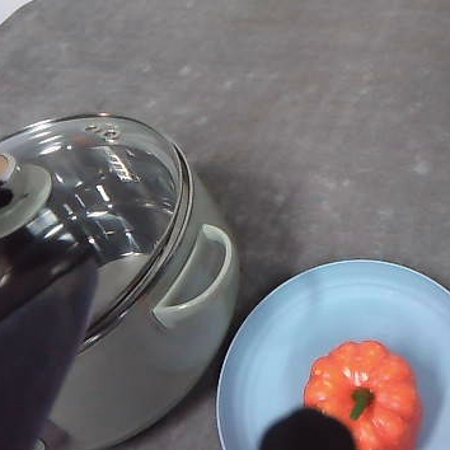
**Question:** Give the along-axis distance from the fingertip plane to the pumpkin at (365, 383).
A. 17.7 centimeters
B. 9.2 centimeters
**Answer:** A

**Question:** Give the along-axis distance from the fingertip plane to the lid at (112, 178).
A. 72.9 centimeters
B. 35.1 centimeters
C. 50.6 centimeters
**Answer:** B

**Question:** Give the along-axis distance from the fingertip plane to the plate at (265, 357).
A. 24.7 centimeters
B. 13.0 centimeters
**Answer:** A

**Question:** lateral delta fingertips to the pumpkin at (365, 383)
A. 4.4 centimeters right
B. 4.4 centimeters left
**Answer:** A

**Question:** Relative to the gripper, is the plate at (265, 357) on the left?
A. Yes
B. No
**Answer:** A

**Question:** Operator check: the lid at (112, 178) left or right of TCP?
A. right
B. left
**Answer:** B

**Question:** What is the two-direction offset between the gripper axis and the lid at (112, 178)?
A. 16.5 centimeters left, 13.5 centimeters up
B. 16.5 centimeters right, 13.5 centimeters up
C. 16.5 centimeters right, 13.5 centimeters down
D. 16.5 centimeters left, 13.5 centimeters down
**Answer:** D

